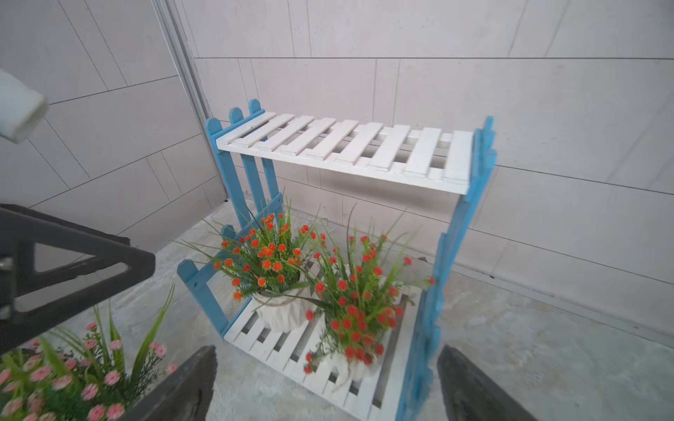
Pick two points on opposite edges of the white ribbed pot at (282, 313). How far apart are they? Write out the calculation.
Physical span ≈ 8.5 cm
Edge pixels: (257, 314), (311, 308)
Span in the image = √((311 - 257)² + (314 - 308)²) = 54 px
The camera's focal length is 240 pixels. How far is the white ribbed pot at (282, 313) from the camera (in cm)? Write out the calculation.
Depth = focal length × physical span / span in the image = 240 × 8.5 / 54 = 37.8 cm
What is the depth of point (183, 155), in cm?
65.3
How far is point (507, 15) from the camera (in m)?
0.285
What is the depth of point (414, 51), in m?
0.349
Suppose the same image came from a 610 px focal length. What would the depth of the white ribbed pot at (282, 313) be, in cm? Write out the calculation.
Depth = focal length × physical span / span in the image = 610 × 8.5 / 54 = 96.0 cm
